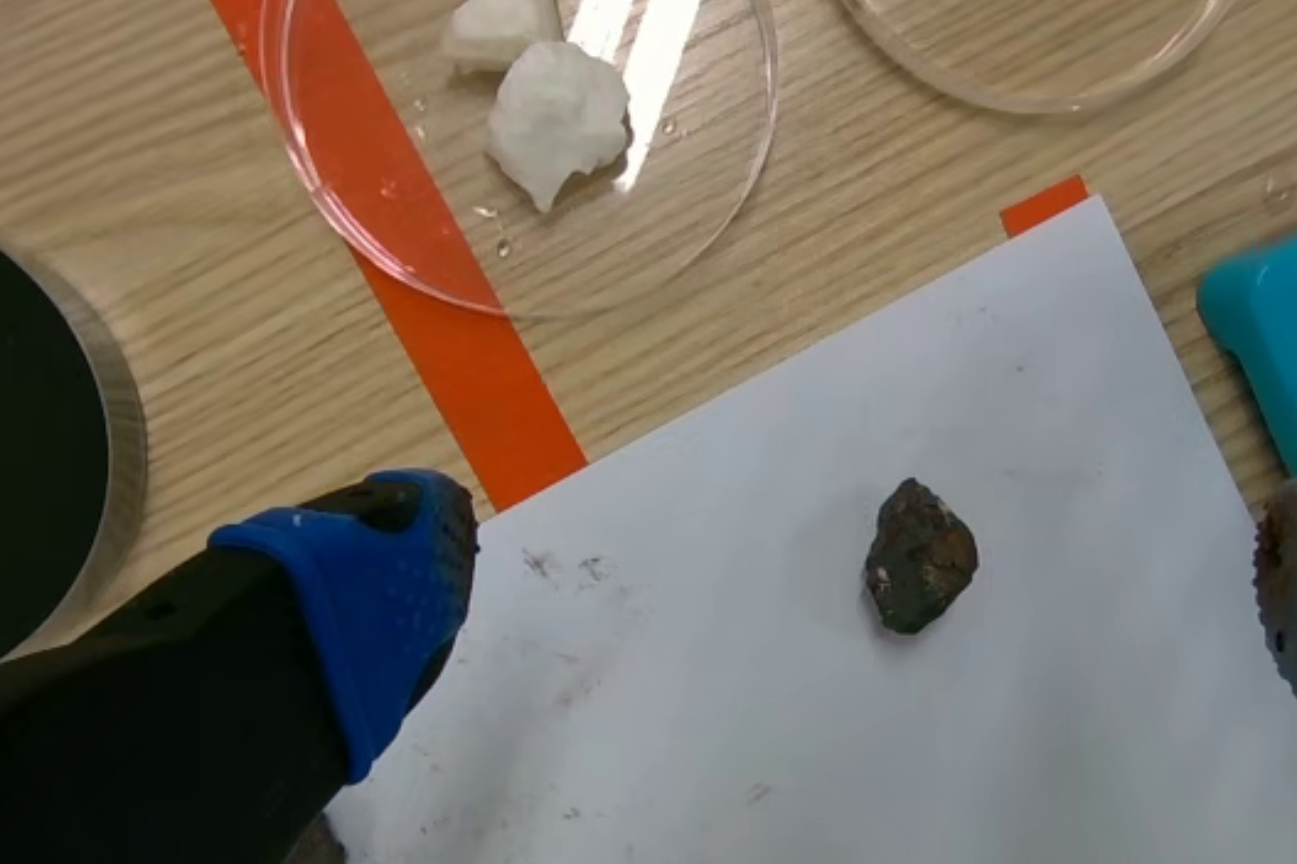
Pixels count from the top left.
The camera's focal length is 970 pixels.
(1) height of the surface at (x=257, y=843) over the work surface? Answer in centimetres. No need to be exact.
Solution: 11
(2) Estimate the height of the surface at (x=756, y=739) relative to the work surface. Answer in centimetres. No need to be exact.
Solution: 0
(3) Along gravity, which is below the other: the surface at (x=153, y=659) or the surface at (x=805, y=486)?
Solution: surface at (x=805, y=486)
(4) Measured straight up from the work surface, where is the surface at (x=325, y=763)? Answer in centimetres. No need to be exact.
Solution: 10
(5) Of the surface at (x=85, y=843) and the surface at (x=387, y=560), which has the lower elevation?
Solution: surface at (x=387, y=560)
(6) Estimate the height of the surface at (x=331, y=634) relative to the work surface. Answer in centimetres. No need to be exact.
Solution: 10
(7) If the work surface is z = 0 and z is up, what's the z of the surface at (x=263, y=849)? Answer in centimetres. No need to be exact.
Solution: 11
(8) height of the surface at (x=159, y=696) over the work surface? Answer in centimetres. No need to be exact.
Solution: 12
